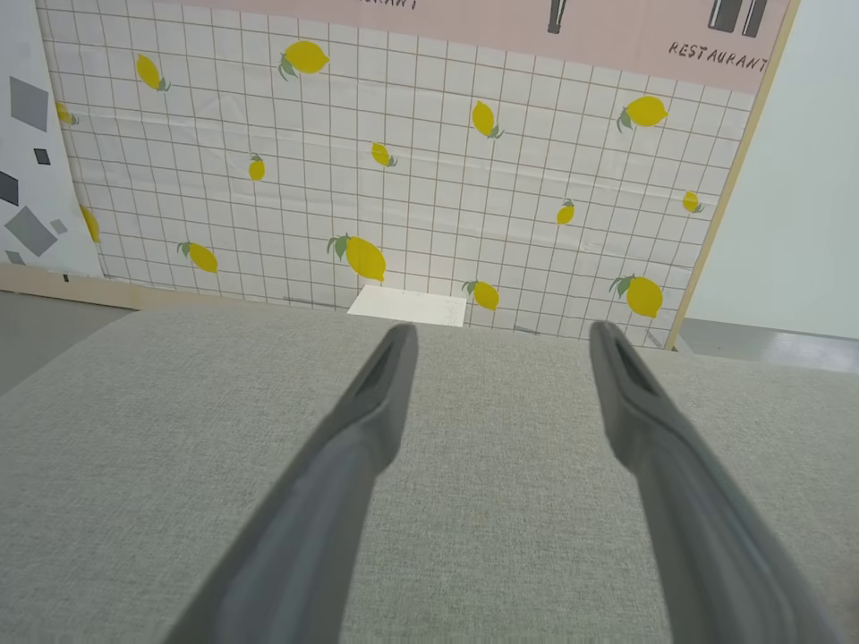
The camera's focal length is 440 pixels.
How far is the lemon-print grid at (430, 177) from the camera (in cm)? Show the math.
True span ~ 123.6 cm
Opposite edges: (64, 132), (712, 213)
Span in the image = sqrt((712 - 64)**2 + (213 - 132)**2) = 653 px
Distance = focal length * true span / span in the image = 440 * 123.6 / 653 = 83.3 cm
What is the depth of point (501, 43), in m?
0.708
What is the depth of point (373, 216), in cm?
84.6
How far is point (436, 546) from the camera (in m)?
0.214
